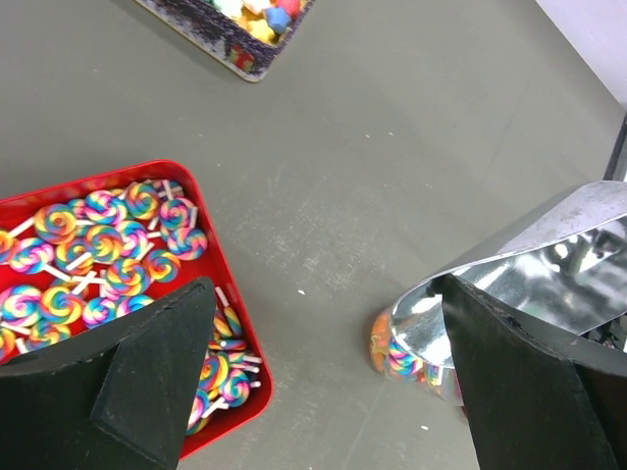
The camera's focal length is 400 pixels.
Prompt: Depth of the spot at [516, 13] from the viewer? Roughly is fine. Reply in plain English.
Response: Close to 52 cm.

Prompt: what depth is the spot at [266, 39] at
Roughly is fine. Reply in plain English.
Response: Somewhere near 35 cm.

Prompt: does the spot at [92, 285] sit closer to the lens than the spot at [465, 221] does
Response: yes

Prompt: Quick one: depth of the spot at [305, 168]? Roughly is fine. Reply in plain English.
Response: It's 37 cm away.

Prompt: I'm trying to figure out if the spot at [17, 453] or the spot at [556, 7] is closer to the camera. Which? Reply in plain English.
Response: The spot at [17, 453].

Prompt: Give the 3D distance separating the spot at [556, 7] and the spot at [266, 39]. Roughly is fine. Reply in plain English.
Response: Best guess: 46 cm.

